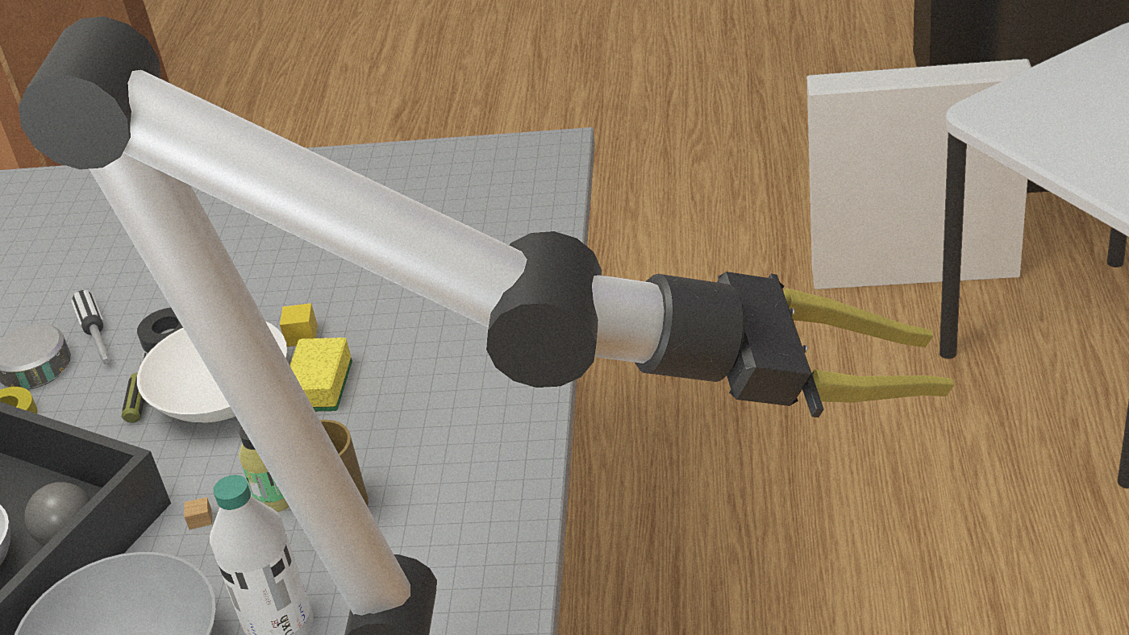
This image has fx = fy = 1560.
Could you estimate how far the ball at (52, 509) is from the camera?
approximately 5.0 ft
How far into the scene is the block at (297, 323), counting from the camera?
approximately 5.8 ft
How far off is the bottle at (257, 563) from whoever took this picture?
approximately 4.5 ft
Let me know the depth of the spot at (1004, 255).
approximately 8.7 ft
